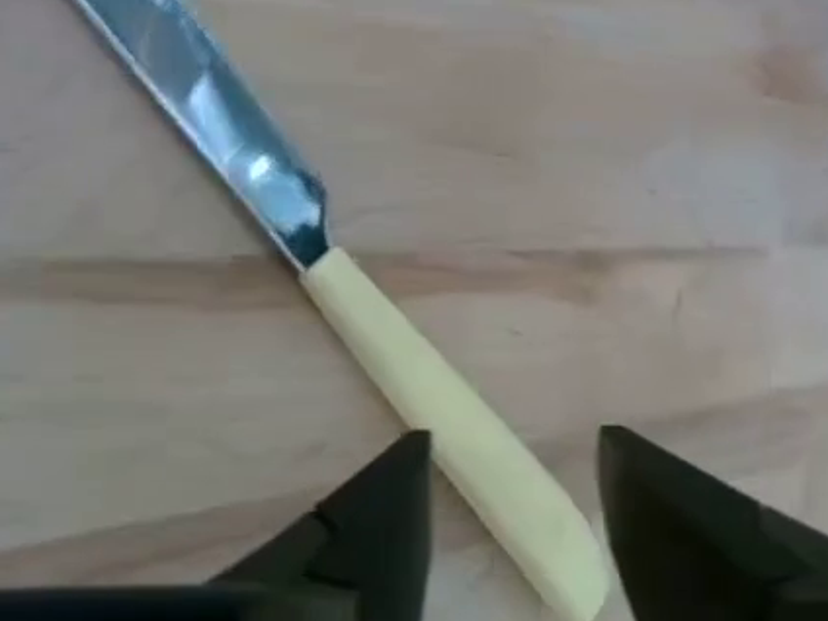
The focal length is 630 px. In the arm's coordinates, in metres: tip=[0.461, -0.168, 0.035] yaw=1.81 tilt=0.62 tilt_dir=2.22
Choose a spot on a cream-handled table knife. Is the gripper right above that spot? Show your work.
Cream-handled table knife: at (411, 362)
Where the gripper would land: (430, 417)
Error right in the image: about -0.002 m
Error up in the image: about 0.011 m
Image right, in the arm's axes = (cos(yaw), sin(yaw)) = (cos(1.81), sin(1.81)) = (-0.237, 0.972)
Image up, in the arm's axes = (-sin(yaw), cos(yaw)) = (-0.972, -0.237)
Move = error right * image right + error up * image up = -0.002 * (-0.237, 0.972) + 0.011 * (-0.972, -0.237) = (-0.010, -0.005) m
Goal = tip + move = (0.461, -0.168) + (-0.010, -0.005) = (0.451, -0.173) m
Distance to move = sqrt((-0.010)^2 + (-0.005)^2) = 0.011 m
Lined up (within 0.02 m)? 0.011 < 0.02, so yes
